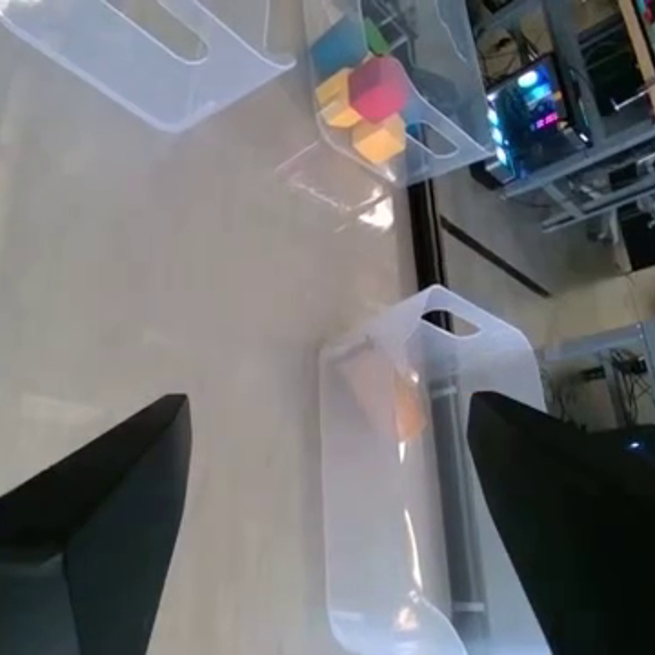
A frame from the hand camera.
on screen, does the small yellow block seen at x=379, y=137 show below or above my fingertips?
above
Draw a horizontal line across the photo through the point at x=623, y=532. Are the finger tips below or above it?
above
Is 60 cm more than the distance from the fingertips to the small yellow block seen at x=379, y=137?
yep
